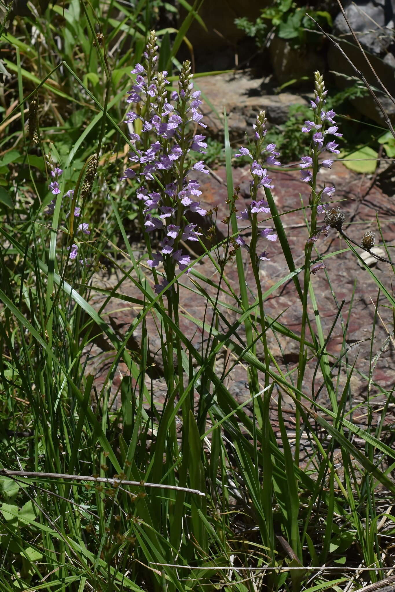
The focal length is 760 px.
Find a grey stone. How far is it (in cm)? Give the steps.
Position in the image: (241, 103)
Edge pixels: (204, 103), (307, 103)
Apparent size = 307 - 204 = 103 px
True size ~ 14.7 cm
Distance from the camera = focal length * true size / apparent size = 760 * 14.7 / 103 = 108.5 cm
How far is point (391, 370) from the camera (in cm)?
72.0
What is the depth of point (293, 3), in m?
1.068
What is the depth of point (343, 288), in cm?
80.9
